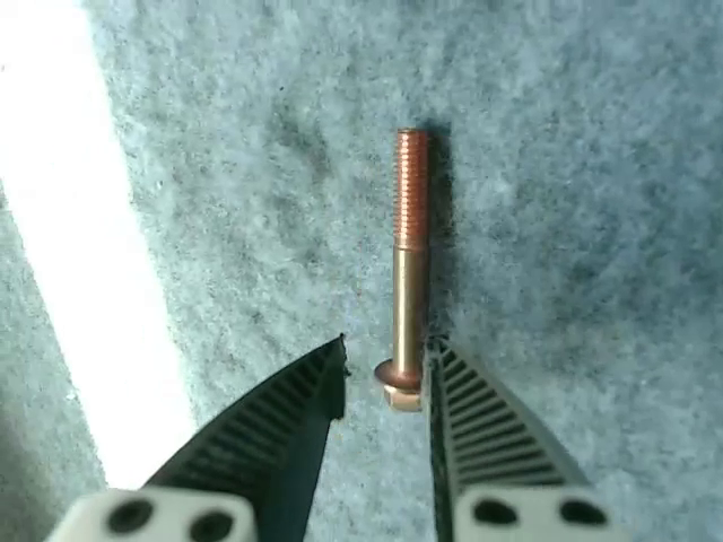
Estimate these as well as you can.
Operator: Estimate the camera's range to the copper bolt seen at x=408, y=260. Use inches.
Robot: Approx. 5.2in
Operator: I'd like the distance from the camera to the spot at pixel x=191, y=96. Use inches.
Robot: Approx. 6.3in
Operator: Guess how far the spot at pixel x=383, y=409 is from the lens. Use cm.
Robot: Approx. 16.2cm
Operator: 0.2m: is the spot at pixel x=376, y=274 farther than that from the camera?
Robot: No
